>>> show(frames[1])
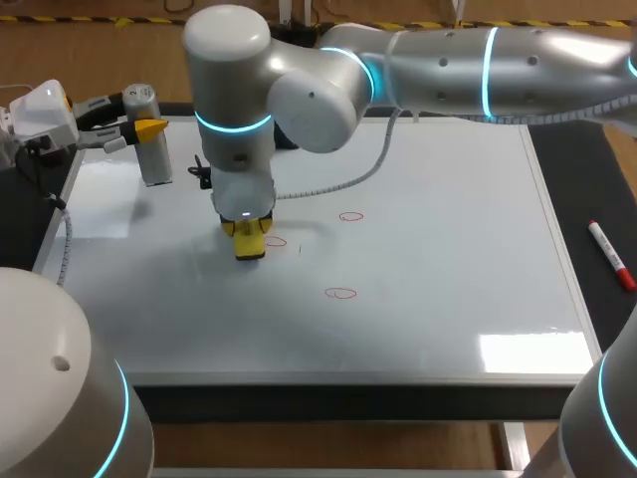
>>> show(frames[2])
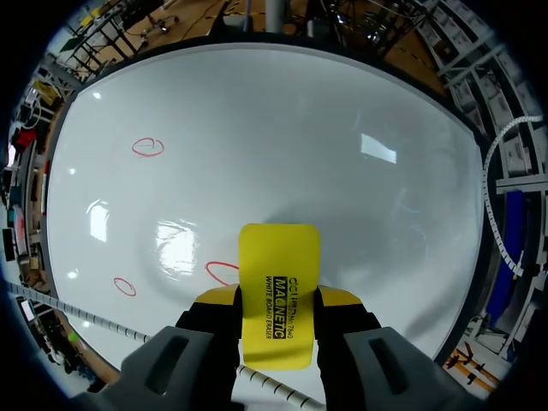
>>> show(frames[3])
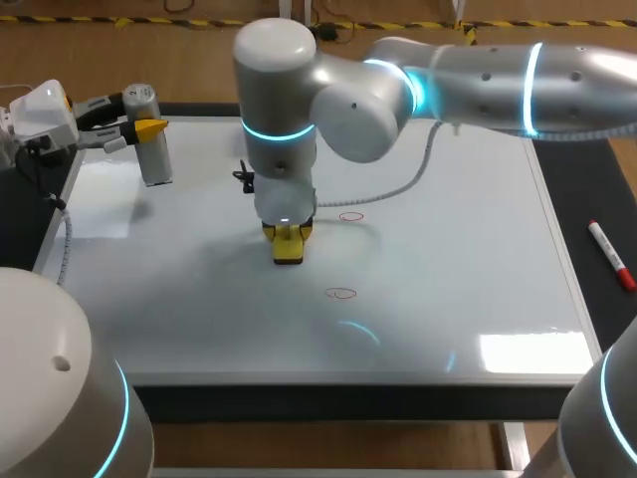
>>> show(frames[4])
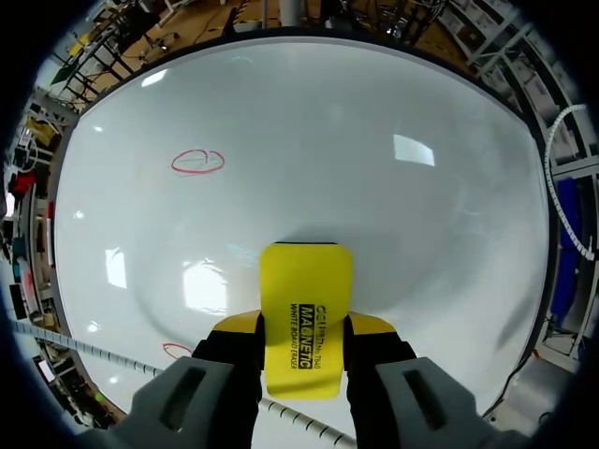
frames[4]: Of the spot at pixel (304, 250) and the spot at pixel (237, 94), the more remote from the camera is the spot at pixel (237, 94).
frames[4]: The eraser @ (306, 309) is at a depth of 92mm.
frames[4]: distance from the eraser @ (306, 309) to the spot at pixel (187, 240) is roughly 99mm
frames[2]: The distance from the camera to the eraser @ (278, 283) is 92mm.
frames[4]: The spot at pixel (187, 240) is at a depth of 128mm.
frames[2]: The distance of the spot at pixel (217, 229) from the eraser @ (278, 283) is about 80mm.
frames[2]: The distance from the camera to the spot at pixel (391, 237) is 151mm.
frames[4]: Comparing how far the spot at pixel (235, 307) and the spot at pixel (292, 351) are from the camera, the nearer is the spot at pixel (292, 351).
